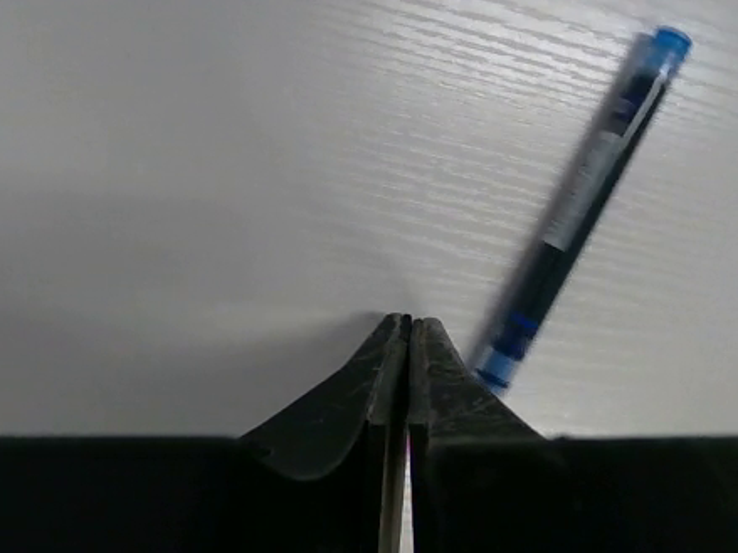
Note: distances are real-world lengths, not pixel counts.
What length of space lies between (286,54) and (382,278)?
0.177 feet

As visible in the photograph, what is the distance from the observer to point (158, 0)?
0.456 ft

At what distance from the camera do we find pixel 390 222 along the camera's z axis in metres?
0.152

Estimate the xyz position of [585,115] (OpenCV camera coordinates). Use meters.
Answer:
(0.052, -0.039, 0.153)

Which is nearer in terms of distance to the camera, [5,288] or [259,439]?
[259,439]

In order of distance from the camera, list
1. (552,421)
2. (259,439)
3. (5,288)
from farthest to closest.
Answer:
1. (552,421)
2. (5,288)
3. (259,439)

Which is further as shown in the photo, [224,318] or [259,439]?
[224,318]

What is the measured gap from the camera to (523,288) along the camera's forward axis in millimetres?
157

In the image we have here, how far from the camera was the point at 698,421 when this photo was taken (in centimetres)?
17.2

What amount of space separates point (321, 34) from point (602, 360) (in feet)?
0.343

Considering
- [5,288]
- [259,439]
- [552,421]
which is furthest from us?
[552,421]

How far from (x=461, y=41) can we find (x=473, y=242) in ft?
0.153

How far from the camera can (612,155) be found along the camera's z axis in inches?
6.07

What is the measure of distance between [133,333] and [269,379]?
0.103ft

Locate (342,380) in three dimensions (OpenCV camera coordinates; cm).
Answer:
(-0.4, 1.6, 10.3)

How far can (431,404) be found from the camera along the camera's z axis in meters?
0.092

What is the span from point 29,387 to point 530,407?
115mm

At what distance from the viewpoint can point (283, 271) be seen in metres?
0.152

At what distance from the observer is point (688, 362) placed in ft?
0.551

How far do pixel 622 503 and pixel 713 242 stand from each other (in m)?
0.154

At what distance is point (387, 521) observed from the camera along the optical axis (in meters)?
0.111

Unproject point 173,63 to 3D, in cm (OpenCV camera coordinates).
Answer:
(-4.1, -4.5, 14.1)
